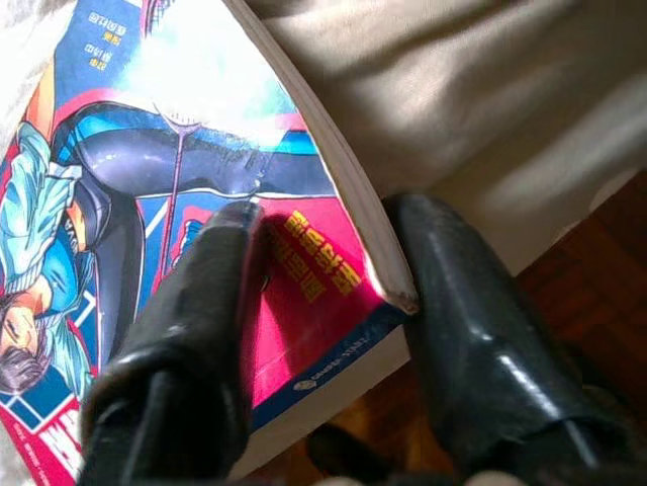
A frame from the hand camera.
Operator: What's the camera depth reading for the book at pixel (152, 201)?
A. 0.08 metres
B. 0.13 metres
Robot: B.
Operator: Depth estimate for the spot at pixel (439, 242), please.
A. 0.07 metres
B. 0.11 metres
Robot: A.
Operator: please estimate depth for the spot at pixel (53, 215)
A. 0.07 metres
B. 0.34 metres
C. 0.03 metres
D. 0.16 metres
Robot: D.
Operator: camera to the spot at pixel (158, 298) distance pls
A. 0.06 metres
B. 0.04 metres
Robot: A.
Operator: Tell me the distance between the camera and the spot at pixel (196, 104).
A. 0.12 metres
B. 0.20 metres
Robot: A.
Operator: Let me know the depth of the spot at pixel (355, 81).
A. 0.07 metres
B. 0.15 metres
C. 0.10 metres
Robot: C.
